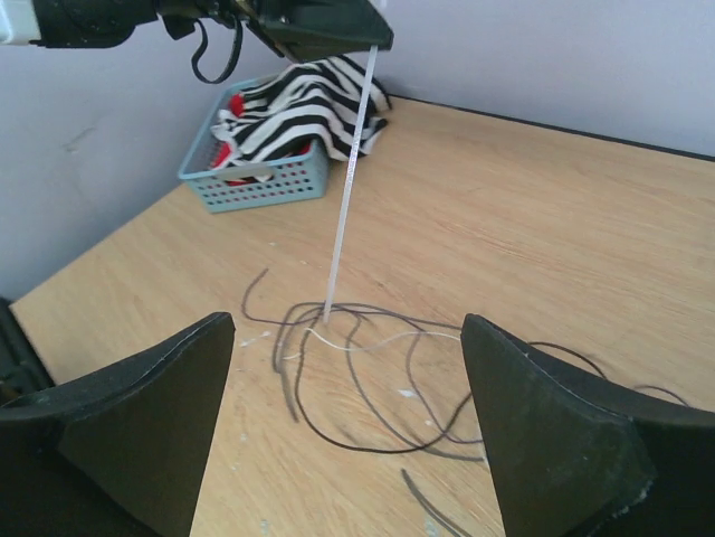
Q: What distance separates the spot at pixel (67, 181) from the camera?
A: From where the picture was taken, the spot at pixel (67, 181) is about 706 millimeters away.
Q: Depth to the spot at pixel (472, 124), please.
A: Measured from the camera, the spot at pixel (472, 124) is 697 millimeters away.
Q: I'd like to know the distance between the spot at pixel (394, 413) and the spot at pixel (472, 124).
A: The straight-line distance between the spot at pixel (394, 413) and the spot at pixel (472, 124) is 487 millimeters.
